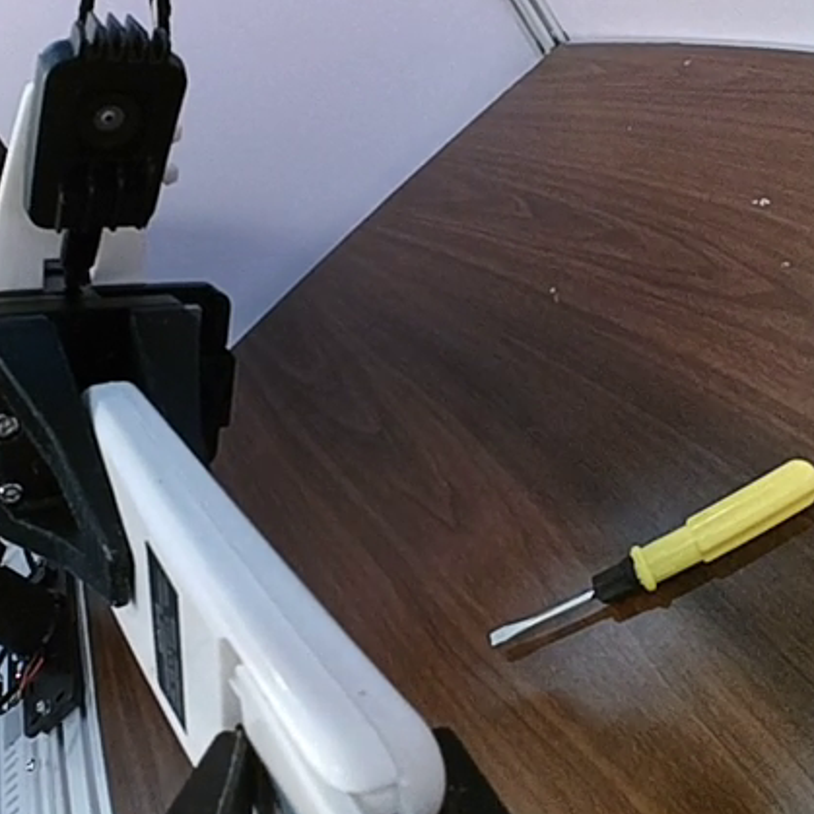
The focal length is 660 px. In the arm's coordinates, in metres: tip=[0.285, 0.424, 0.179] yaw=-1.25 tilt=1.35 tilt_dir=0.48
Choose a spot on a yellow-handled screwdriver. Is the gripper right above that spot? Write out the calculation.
Yellow-handled screwdriver: at (783, 490)
Going straight down, the gripper lands at: (334, 761)
Gap right in the image ≈ 0.102 m
Gap up in the image ≈ 0.101 m
Image right, in the arm's axes = (cos(yaw), sin(yaw)) = (cos(-1.25), sin(-1.25)) = (0.315, -0.949)
Image up, in the arm's axes = (-sin(yaw), cos(yaw)) = (0.949, 0.315)
Move = gap right · image right + gap up · image up = 0.102 · (0.315, -0.949) + 0.101 · (0.949, 0.315) = (0.128, -0.065) m
New position = tip + move = (0.285, 0.424) + (0.128, -0.065) = (0.413, 0.359) m
Length of the move = √(0.128² + (-0.065)²) = 0.144 m
Lined up (within 0.02 m)? 0.144 ≥ 0.02, so no
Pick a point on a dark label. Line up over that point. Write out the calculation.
Dark label: at (166, 605)
Going straight down, the gripper lands at: (334, 761)
Gap right in the image ≈ -0.019 m
Gap up in the image ≈ 0.025 m
Image right, in the arm's axes = (cos(yaw), sin(yaw)) = (cos(-1.25), sin(-1.25)) = (0.315, -0.949)
Image up, in the arm's axes = (-sin(yaw), cos(yaw)) = (0.949, 0.315)
Move = gap right · image right + gap up · image up = -0.019 · (0.315, -0.949) + 0.025 · (0.949, 0.315) = (0.018, 0.026) m
New position = tip + move = (0.285, 0.424) + (0.018, 0.026) = (0.303, 0.450) m
Length of the move = √(0.018² + 0.026²) = 0.032 m
Already lined up (within 0.02 m)? 0.032 ≥ 0.02, so no
